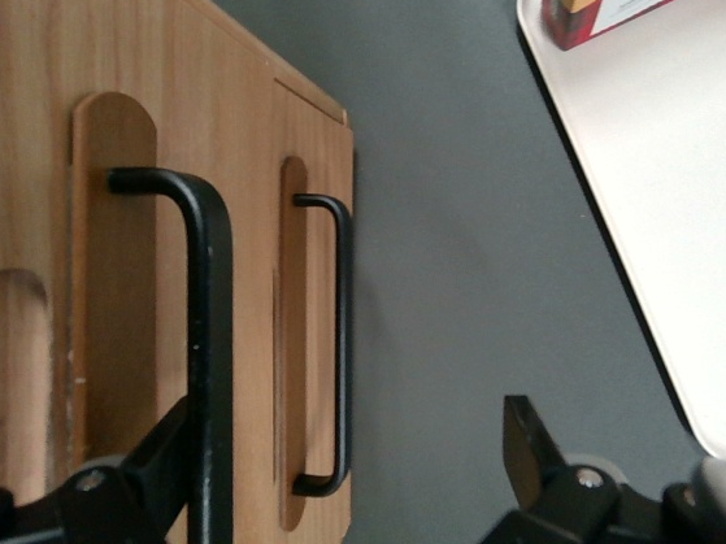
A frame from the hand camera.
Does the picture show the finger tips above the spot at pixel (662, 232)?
No.
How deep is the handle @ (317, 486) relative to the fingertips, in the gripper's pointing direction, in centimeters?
10.9 cm.
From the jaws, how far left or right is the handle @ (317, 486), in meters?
Left 0.027 m.
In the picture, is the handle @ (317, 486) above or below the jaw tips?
Below.
